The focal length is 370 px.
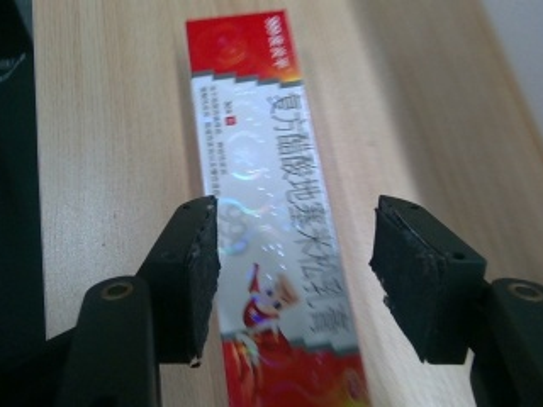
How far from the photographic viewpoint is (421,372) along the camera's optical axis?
127 millimetres

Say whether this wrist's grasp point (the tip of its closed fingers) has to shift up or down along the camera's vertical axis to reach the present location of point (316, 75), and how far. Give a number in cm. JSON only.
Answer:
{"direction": "up", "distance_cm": 6.2}

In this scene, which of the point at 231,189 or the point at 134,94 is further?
the point at 134,94

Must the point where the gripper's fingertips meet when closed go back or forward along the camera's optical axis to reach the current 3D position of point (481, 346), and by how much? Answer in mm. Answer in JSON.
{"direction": "back", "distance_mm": 45}

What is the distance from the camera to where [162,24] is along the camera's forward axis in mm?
168

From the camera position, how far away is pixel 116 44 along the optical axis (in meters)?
0.17

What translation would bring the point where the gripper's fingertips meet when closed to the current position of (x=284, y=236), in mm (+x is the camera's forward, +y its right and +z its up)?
(3, -3, -4)

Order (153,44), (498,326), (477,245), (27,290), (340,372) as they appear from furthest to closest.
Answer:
1. (27,290)
2. (153,44)
3. (477,245)
4. (340,372)
5. (498,326)

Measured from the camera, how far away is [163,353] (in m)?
0.07

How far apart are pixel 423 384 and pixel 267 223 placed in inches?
3.05

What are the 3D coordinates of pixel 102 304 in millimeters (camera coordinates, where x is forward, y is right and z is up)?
(62, -29, -17)

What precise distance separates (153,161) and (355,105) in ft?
0.28

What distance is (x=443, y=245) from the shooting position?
7.4 cm

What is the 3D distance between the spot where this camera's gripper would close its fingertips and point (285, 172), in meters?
0.02

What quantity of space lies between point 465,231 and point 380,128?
0.172ft

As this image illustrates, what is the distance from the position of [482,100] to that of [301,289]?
0.382ft

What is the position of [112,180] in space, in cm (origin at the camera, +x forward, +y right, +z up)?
(14.6, -6.3, 0.9)

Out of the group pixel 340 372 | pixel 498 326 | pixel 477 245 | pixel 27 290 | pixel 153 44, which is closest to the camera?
pixel 498 326

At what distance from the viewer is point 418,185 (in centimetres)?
14.6

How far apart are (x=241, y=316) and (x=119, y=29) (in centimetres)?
14.1

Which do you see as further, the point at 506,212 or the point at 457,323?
the point at 506,212

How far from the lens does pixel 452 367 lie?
12.7cm

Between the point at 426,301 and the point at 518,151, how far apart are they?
0.11m

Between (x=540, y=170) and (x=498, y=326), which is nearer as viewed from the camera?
(x=498, y=326)

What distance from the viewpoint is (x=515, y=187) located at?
14.7 cm

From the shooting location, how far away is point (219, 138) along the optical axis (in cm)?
12.5

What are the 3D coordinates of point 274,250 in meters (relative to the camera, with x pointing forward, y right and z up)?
(0.114, 0.001, -0.014)
